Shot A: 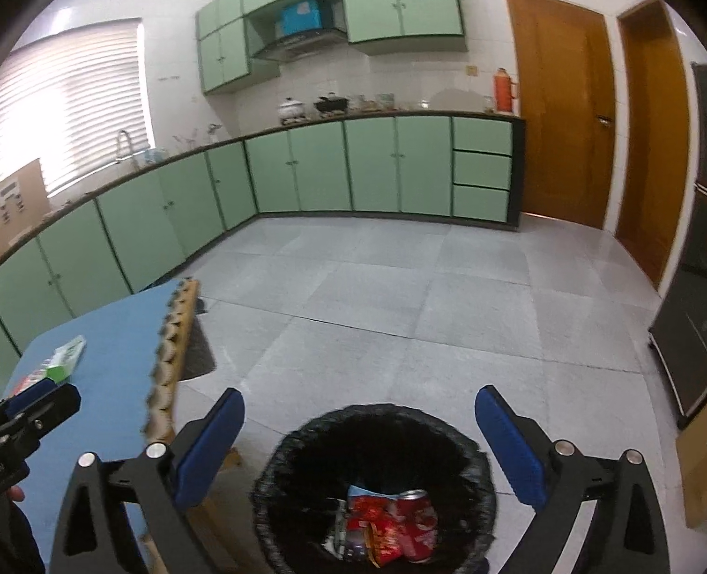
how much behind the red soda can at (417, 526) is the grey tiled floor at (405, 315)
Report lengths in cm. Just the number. 73.6
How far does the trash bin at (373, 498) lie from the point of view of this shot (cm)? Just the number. 45.2
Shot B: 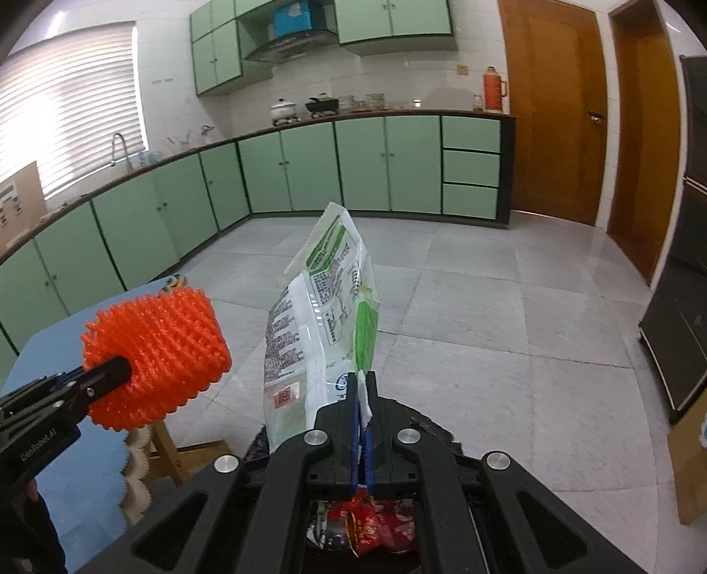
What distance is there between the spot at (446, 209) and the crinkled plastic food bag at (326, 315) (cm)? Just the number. 186.2
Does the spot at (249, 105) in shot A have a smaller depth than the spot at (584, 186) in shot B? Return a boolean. False
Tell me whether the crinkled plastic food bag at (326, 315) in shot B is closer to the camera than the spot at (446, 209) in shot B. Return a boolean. True
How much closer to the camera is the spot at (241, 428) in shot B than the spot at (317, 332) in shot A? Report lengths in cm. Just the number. 34.6
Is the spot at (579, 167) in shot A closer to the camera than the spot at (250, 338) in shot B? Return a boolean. False
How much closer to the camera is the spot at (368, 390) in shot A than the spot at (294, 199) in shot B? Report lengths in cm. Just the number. 140.9
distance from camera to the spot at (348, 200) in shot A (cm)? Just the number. 208.0
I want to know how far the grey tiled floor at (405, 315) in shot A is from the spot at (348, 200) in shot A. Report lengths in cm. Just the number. 125.0
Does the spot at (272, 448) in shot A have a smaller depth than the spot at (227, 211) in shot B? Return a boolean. True
